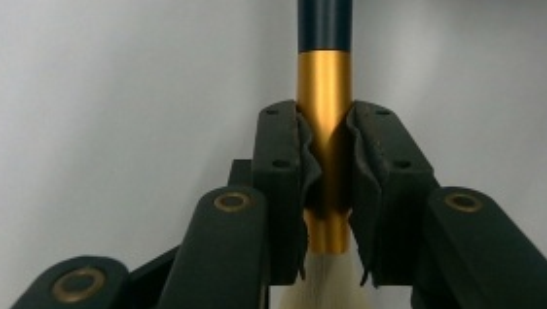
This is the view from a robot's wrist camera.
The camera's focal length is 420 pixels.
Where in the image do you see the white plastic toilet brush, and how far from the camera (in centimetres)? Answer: I can't tell, because I don't see any white plastic toilet brush.
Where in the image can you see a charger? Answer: I'd need a view that shows the charger, and this one doesn't.
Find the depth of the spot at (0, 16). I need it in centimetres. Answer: The distance between the camera and the spot at (0, 16) comes out to 13.2 centimeters.
